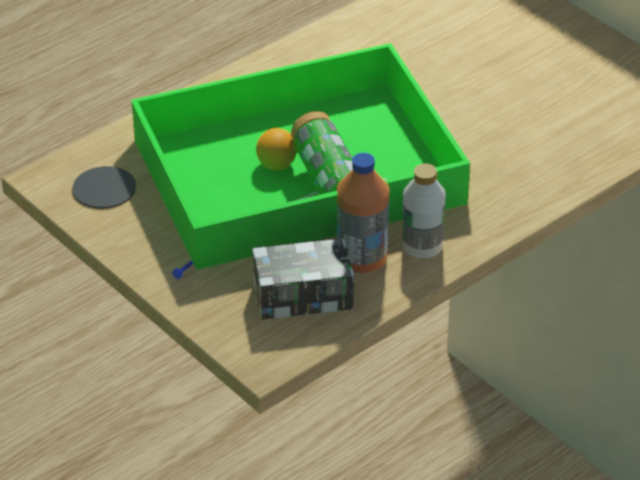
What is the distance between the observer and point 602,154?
3077mm

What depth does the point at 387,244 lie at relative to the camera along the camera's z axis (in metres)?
2.890

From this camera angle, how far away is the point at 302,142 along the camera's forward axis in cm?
297.6

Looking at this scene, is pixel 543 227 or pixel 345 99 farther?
pixel 345 99

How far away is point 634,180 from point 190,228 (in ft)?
2.156

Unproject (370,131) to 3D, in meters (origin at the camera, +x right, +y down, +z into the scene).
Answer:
(0.074, -0.158, 3.113)

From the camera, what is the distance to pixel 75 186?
118.87 inches

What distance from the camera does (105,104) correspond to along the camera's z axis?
185.27 inches

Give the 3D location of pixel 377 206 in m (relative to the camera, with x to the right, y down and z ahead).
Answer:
(0.076, -0.044, 2.816)

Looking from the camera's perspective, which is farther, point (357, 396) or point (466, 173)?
point (357, 396)

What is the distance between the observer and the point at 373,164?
2.797m

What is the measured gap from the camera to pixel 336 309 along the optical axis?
9.274ft

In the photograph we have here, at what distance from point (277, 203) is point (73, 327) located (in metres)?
1.272

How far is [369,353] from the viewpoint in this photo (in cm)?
411.4

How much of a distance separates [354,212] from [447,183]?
0.193 m

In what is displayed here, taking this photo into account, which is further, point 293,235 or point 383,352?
point 383,352

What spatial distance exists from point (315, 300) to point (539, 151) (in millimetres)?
471
